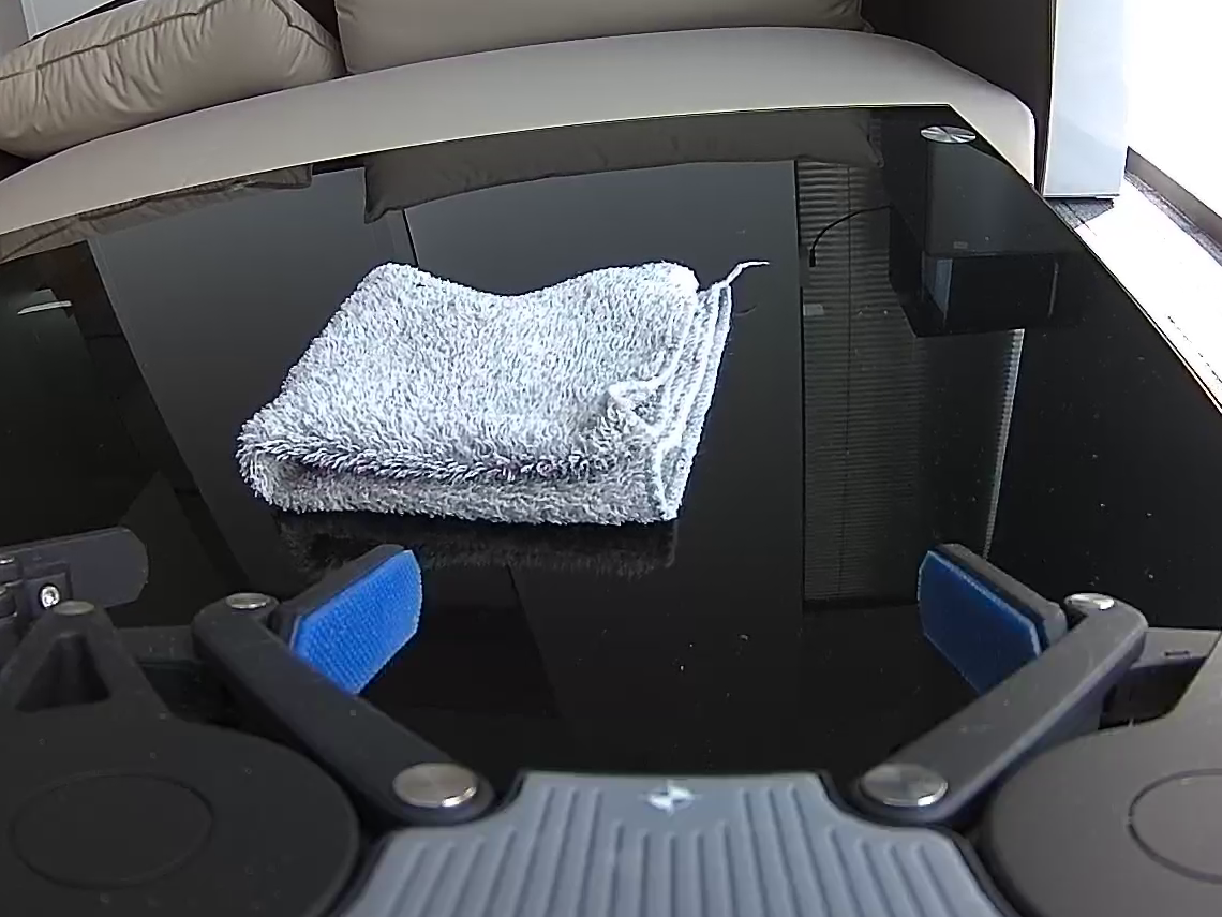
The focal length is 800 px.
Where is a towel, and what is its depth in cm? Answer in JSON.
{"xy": [496, 403], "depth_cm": 25.6}
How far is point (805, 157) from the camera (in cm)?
48.4
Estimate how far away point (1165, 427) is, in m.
0.239
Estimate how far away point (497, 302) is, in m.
0.311
